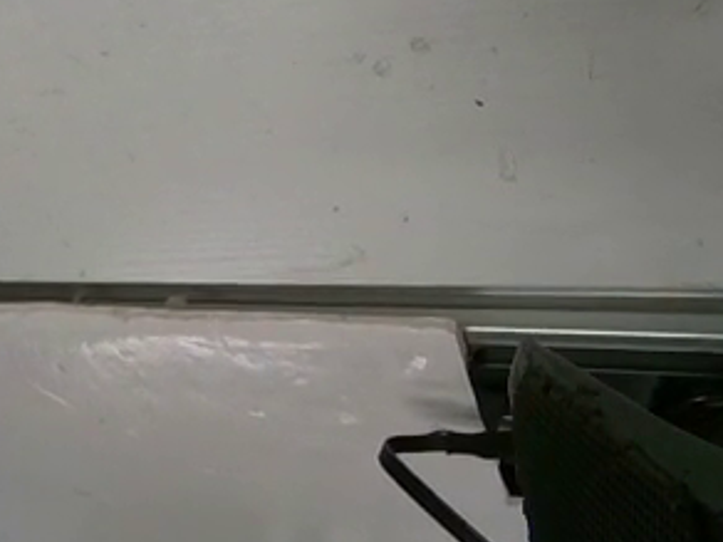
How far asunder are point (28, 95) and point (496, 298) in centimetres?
19.2

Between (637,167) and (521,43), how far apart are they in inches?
2.22

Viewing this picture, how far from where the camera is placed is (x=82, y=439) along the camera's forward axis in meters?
0.550

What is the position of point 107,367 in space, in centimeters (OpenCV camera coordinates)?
(-12.8, 4.8, 48.0)

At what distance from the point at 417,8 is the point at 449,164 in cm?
6.0

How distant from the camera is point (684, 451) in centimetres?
10.4

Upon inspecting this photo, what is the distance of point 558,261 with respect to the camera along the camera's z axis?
346mm

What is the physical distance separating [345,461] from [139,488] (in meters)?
0.163

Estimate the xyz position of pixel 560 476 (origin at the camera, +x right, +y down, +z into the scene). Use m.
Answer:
(0.025, 0.026, 0.126)

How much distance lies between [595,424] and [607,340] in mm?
262

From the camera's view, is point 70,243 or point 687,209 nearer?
point 687,209

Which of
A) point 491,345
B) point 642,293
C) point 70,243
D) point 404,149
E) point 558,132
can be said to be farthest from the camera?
point 70,243

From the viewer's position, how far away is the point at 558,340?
0.376 metres

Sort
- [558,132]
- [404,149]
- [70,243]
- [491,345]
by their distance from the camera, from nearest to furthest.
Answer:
[558,132] → [404,149] → [491,345] → [70,243]

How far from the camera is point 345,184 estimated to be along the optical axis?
0.345m

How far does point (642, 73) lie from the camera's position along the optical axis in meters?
0.282

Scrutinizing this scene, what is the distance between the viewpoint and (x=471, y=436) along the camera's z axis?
0.404 meters

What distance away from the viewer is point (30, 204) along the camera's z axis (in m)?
0.404

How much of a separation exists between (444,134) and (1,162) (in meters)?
0.189

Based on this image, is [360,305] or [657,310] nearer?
[657,310]

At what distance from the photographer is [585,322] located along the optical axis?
366 mm

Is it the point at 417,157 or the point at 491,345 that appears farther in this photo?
the point at 491,345

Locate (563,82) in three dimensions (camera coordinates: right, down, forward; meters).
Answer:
(0.059, -0.056, 0.291)
